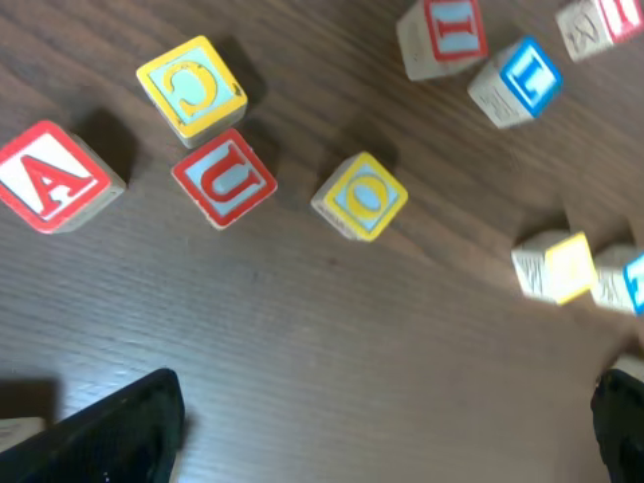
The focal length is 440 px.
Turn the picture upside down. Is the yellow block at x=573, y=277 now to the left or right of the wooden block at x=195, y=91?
left
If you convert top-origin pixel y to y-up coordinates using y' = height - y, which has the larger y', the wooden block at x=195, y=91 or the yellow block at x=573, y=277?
the wooden block
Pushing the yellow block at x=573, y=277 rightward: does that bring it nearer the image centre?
no
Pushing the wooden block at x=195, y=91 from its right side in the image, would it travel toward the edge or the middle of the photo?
the edge
